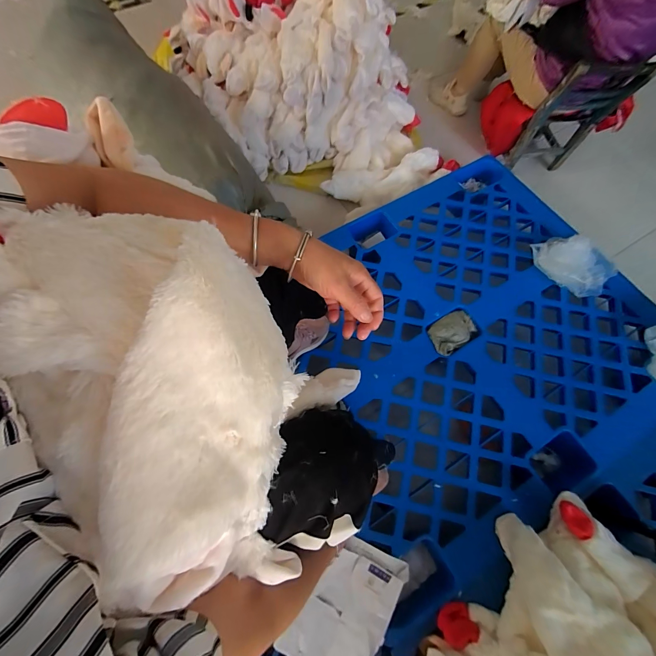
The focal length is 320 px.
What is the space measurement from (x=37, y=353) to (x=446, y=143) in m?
1.81

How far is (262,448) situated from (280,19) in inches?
59.06

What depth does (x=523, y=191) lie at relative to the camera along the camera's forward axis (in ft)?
3.87

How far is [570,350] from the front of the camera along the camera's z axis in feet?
3.14

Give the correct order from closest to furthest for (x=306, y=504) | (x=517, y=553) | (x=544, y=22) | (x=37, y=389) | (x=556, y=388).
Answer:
(x=37, y=389) < (x=306, y=504) < (x=517, y=553) < (x=556, y=388) < (x=544, y=22)

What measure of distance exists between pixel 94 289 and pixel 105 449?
0.327 ft

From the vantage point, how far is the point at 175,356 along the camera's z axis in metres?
0.19

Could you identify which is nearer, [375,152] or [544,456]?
[544,456]

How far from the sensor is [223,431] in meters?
0.20

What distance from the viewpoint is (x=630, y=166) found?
4.385 ft

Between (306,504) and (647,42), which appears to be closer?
(306,504)

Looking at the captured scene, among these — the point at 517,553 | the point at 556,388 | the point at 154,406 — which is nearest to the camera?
the point at 154,406

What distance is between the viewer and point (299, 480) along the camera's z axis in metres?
0.31

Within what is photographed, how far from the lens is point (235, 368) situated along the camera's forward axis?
210mm

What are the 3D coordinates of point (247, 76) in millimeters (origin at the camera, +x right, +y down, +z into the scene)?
(-310, -964, 1213)

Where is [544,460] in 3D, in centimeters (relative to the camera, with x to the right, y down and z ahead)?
(62.5, 38.1, 91.2)

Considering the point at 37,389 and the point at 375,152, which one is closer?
the point at 37,389

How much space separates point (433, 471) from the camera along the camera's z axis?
813mm

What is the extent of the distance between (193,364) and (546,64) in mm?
1508

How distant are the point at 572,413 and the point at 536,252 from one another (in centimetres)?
51.2

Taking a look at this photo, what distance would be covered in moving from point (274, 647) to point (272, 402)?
0.76 meters

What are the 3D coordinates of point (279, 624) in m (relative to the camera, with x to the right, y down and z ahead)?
(-0.053, 0.326, 0.348)

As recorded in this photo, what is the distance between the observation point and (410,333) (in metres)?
0.95
